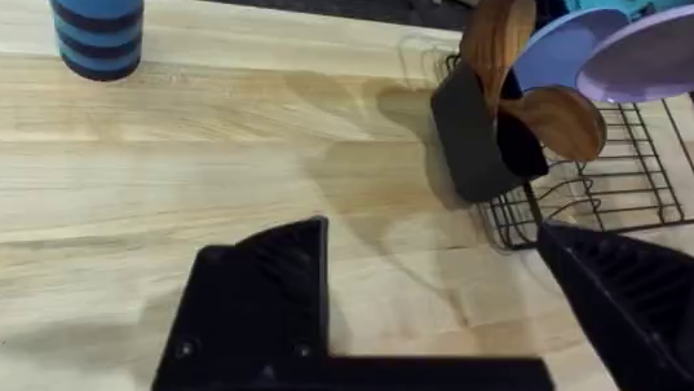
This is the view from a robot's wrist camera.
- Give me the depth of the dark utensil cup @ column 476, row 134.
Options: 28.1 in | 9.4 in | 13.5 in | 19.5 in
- 19.5 in
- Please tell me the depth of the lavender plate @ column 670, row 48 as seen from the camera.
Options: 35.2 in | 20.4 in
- 20.4 in
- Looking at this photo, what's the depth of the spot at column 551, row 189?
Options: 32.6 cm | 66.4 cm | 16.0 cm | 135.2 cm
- 66.4 cm
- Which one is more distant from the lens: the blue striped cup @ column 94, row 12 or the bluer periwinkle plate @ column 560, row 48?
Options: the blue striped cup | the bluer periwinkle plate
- the bluer periwinkle plate
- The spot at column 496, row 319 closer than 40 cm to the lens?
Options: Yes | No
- No
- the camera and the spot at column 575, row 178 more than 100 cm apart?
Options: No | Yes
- No
